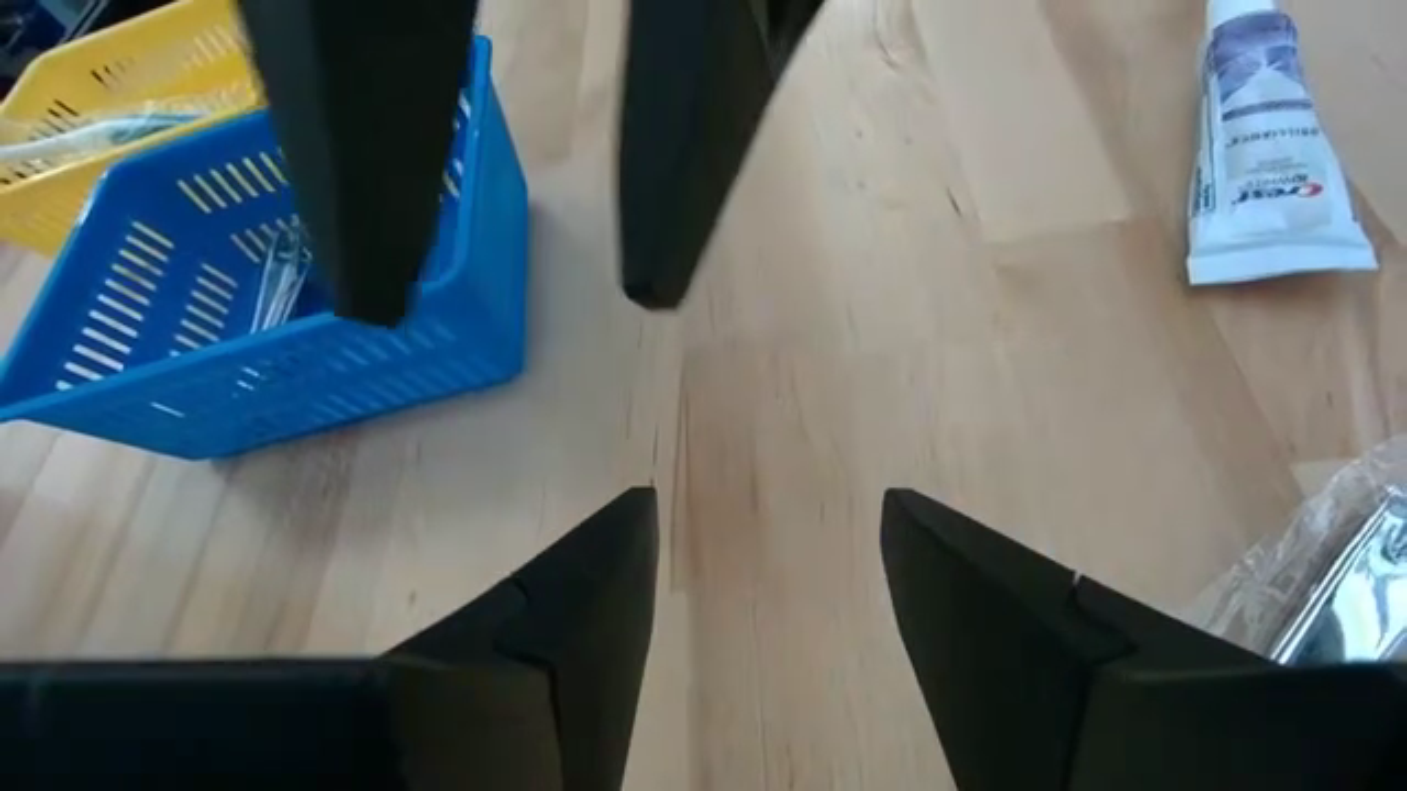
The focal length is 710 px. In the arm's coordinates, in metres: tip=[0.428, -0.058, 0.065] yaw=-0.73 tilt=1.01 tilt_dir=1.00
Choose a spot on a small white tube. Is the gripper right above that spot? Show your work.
Small white tube: at (1271, 223)
Where the gripper would land: (828, 655)
Error right in the image ≈ 0.122 m
Error up in the image ≈ 0.089 m
Image right, in the arm's axes = (cos(yaw), sin(yaw)) = (cos(-0.73), sin(-0.73)) = (0.745, -0.667)
Image up, in the arm's axes = (-sin(yaw), cos(yaw)) = (0.667, 0.745)
Move = error right × image right + error up × image up = 0.122 × (0.745, -0.667) + 0.089 × (0.667, 0.745) = (0.150, -0.015) m
New position = tip + move = (0.428, -0.058) + (0.150, -0.015) = (0.578, -0.073) m
Distance to move = √(0.150² + (-0.015)²) = 0.151 m
Lined up (within 0.02 m)? 0.151 ≥ 0.02, so no
